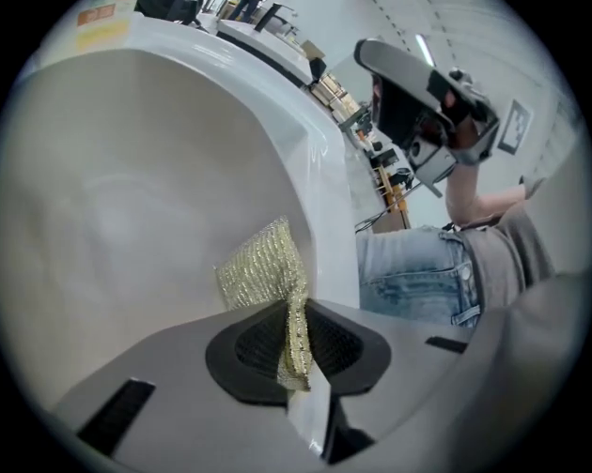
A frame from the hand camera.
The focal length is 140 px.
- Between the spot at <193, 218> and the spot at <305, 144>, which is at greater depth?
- The spot at <305, 144>.
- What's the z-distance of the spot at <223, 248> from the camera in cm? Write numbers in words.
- Fourteen centimetres.
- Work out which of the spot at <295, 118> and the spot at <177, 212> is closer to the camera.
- The spot at <177, 212>.
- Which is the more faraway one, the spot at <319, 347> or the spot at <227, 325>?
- The spot at <319, 347>.
